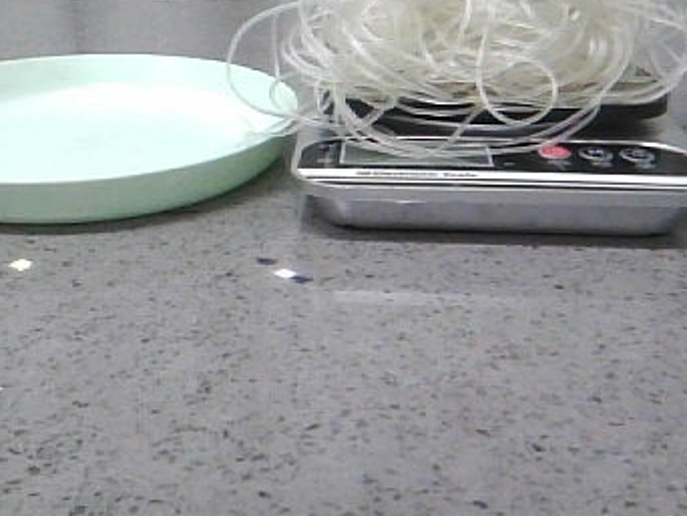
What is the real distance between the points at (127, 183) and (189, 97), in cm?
16.0
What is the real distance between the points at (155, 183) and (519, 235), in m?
0.127
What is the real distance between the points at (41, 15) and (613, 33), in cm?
52.0
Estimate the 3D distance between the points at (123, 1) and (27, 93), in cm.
35.1
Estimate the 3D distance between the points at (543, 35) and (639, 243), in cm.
8.4
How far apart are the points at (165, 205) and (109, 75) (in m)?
0.170
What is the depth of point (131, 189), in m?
0.341
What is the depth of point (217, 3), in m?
0.781
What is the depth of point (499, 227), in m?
0.337
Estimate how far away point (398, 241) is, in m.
0.343
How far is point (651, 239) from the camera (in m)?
0.338
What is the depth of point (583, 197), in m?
0.323
